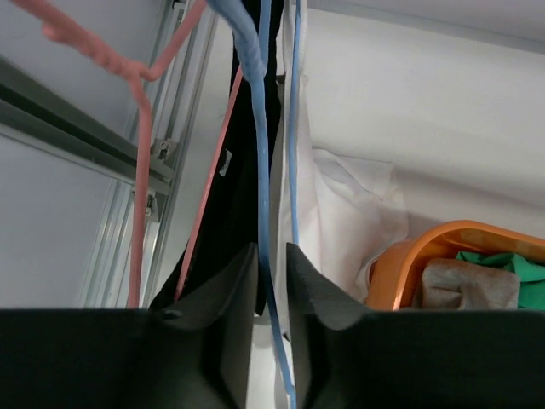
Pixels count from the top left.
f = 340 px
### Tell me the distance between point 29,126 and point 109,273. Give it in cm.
My estimate is 35.5cm.

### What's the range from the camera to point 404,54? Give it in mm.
The camera is 534mm from point 404,54.

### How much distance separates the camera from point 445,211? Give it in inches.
It's roughly 20.0in from the lens.

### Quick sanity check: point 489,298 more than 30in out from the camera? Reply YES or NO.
NO

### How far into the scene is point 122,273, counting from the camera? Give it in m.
It's roughly 0.513m from the lens.

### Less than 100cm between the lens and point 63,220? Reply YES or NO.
YES

